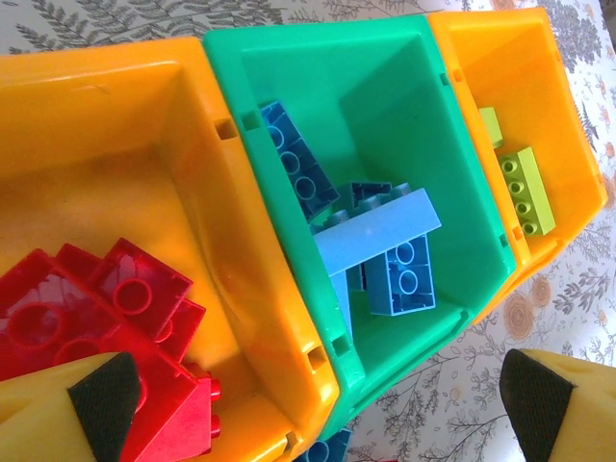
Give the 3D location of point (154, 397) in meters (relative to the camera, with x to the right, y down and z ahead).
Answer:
(-0.051, 0.054, 0.120)

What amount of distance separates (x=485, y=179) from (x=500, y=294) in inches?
2.72

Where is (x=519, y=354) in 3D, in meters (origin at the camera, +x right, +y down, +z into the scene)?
(0.048, 0.029, 0.086)

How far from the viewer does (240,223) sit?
0.445 ft

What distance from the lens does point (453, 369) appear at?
0.274m

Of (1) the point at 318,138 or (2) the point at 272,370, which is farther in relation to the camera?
(1) the point at 318,138

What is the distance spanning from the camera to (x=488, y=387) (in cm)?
28.9

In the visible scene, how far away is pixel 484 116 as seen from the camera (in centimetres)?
27.4

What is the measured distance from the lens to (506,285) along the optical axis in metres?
0.209

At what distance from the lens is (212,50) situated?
132 mm

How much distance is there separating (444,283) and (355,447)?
0.114 m

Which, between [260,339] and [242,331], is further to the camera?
[242,331]

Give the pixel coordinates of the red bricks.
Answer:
(115,318)

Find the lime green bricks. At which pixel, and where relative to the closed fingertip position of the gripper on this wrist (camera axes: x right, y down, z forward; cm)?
(527, 188), offset (15.3, -6.5, 17.2)

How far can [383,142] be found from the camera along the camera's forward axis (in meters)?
0.230

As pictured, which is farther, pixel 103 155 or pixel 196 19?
pixel 196 19

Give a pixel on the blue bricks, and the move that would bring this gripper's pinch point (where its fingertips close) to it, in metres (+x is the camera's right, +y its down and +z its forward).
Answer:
(404,274), offset (0.049, -0.011, 0.112)

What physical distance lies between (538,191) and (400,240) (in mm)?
166

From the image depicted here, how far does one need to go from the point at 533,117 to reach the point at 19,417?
312mm

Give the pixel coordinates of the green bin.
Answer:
(385, 106)

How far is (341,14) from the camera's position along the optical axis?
0.266m
